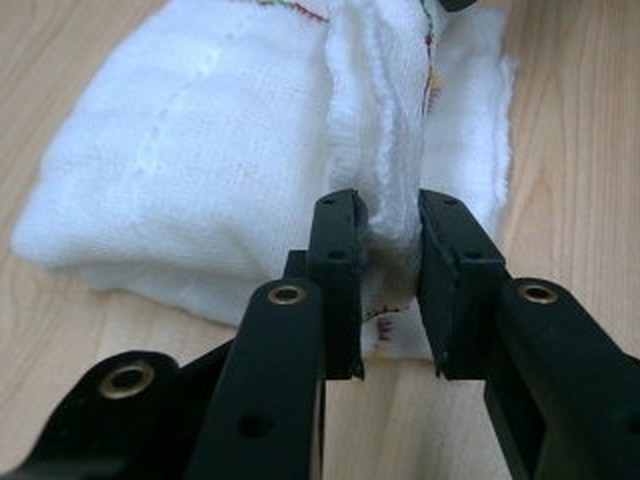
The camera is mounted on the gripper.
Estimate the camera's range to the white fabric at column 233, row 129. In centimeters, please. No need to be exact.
12 cm.
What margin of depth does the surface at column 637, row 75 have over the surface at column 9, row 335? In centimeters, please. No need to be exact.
2 cm.
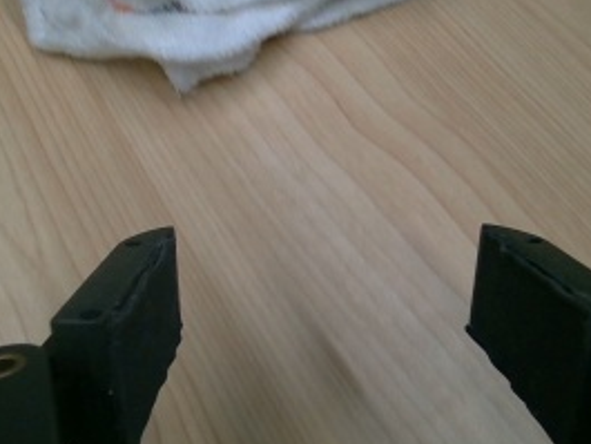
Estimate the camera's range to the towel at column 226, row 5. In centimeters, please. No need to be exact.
16 cm.
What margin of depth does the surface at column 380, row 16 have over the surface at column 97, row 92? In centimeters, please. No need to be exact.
4 cm.
